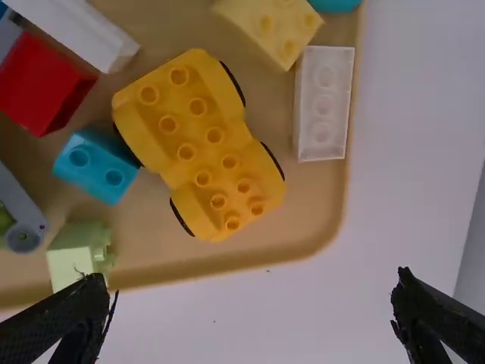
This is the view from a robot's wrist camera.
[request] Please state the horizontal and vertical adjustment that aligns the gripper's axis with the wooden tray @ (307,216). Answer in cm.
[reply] Right by 4.0 centimeters, then down by 3.7 centimeters.
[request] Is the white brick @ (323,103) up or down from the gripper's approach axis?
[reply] Up.
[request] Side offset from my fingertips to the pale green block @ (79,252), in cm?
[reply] Left by 8.2 centimeters.
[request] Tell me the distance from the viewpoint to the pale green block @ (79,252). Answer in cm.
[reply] 14.1 centimeters.
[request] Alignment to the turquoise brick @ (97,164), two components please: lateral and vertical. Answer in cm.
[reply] Left by 6.9 centimeters, then up by 2.2 centimeters.
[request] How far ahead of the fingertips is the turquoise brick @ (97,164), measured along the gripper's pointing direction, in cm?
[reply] 5.4 centimeters.
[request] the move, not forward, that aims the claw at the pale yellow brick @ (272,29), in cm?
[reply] Right by 1.1 centimeters, then up by 7.8 centimeters.
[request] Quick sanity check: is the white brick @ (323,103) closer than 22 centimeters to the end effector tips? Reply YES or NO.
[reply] YES.
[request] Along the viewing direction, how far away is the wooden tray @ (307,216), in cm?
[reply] 20.5 centimeters.
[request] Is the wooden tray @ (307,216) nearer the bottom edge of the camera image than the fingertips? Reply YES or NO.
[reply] NO.
